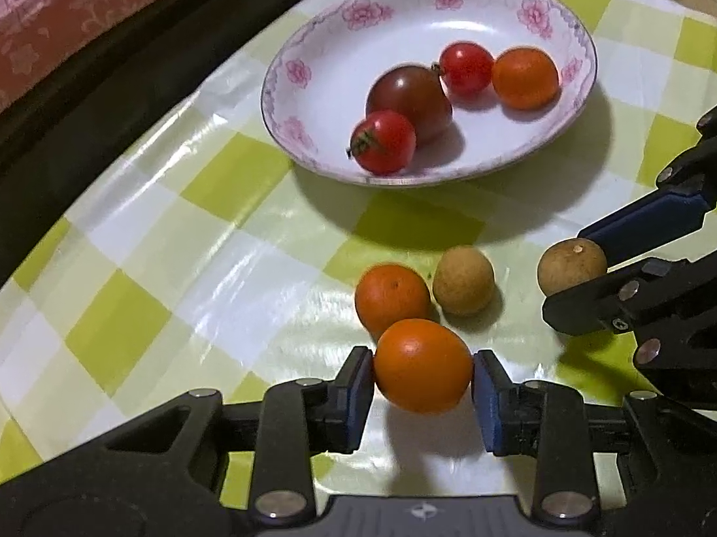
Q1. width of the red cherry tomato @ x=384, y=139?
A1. ~26 mm

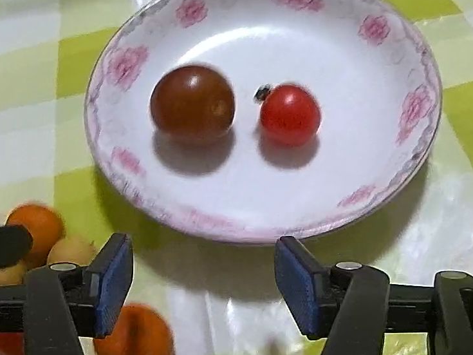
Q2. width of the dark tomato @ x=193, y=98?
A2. ~40 mm

